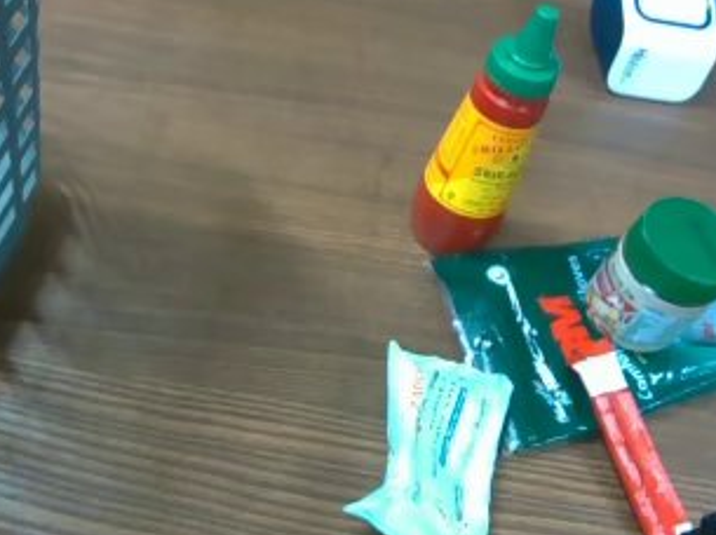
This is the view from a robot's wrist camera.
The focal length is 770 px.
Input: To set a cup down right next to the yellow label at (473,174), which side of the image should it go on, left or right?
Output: right
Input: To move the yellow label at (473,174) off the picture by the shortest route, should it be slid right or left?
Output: right
